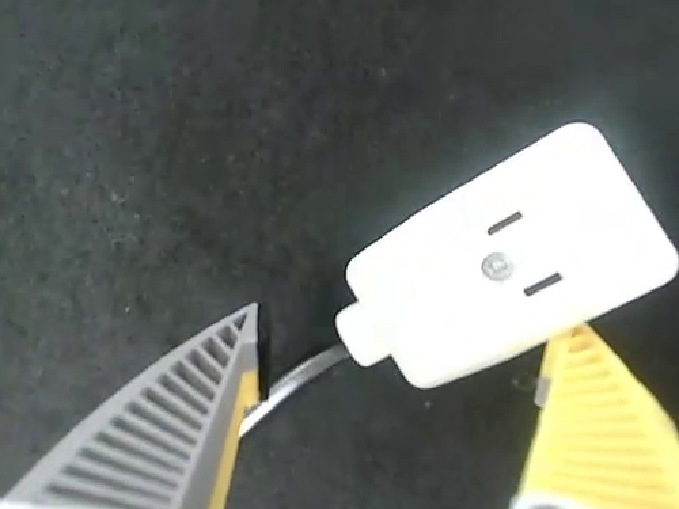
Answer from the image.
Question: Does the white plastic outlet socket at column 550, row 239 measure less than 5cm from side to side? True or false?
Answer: True.

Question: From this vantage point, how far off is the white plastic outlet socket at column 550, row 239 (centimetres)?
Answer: It's about 10.2cm away.

